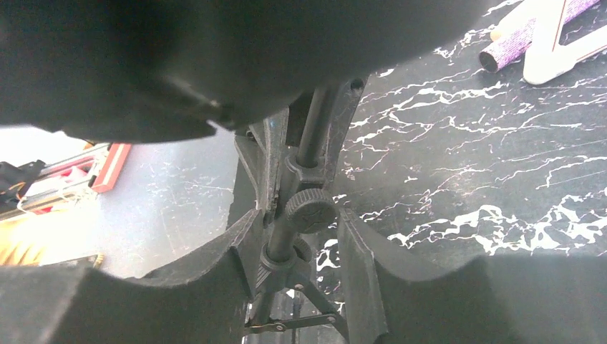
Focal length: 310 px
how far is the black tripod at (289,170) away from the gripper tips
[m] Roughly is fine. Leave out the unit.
0.02
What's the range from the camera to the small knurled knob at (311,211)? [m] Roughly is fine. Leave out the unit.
0.14
